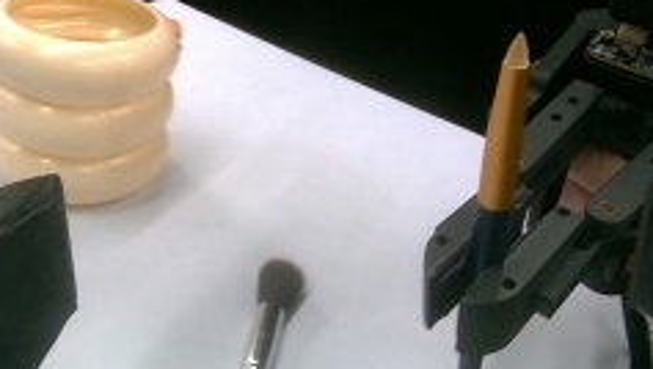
Is the spot at (x=387, y=125) at a shallower depth than the spot at (x=447, y=246)? Write 1 for yes and 0 for no.
Answer: 0
The spot at (x=447, y=210) from the spot at (x=447, y=246), distance? Answer in a sentence.
Answer: The Euclidean distance from the spot at (x=447, y=210) to the spot at (x=447, y=246) measures 265 millimetres.
Depth reading at the spot at (x=480, y=240)? Answer in a sentence.
Answer: Measured from the camera, the spot at (x=480, y=240) is 145 millimetres away.
Need the farther of the spot at (x=491, y=307) and the spot at (x=406, y=75) from the camera. Answer in a sentence.
Answer: Out of the spot at (x=491, y=307) and the spot at (x=406, y=75), the one further from the camera is the spot at (x=406, y=75).
What distance separates the spot at (x=144, y=9) from the camera? Answer in a sentence.
Answer: From where the picture was taken, the spot at (x=144, y=9) is about 336 millimetres away.
need distance the spot at (x=406, y=75) to the spot at (x=480, y=240)
Answer in a sentence.
Answer: The distance of the spot at (x=406, y=75) from the spot at (x=480, y=240) is about 920 millimetres.
Distance of the spot at (x=447, y=210) from the lens? Answer in a sentence.
Answer: Relative to the camera, the spot at (x=447, y=210) sits at a depth of 421 millimetres.
Estimate the real-world distance between the spot at (x=491, y=307) and the spot at (x=387, y=125). Answer in a sentence.
Answer: The spot at (x=387, y=125) lies at a distance from the spot at (x=491, y=307) of about 372 millimetres.
